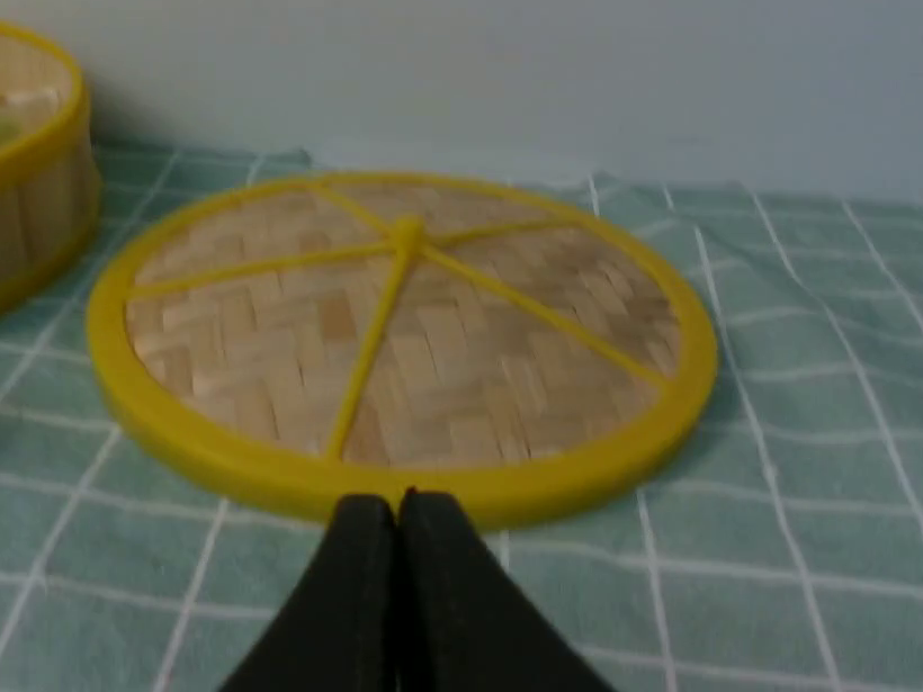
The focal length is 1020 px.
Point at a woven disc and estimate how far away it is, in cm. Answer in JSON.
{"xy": [410, 330], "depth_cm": 38.8}
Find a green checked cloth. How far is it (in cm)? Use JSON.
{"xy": [830, 558], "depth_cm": 33.8}
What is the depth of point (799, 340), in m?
0.440
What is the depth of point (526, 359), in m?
0.384
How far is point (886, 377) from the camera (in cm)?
41.9
